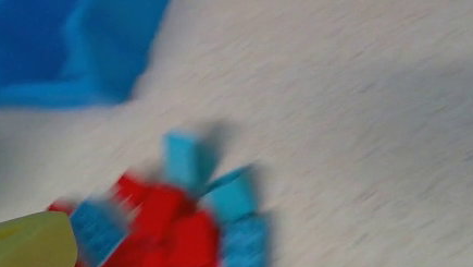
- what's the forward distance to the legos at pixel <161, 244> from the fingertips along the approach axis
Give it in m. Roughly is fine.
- 0.17 m.
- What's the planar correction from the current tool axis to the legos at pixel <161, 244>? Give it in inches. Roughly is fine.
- Left 4 in, then down 7 in.
